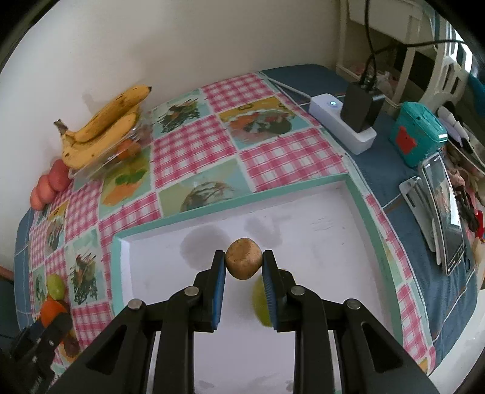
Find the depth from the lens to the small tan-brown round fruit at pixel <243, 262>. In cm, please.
Approximately 10.7 centimeters.
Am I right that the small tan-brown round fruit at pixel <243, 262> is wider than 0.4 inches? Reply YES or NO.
YES.
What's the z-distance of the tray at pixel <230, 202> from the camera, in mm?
The camera is 196 millimeters from the tray at pixel <230, 202>.
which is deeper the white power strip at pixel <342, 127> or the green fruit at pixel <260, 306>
The white power strip sits farther back.
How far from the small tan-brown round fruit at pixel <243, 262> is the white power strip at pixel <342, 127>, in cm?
Straight line: 23.2 centimeters.
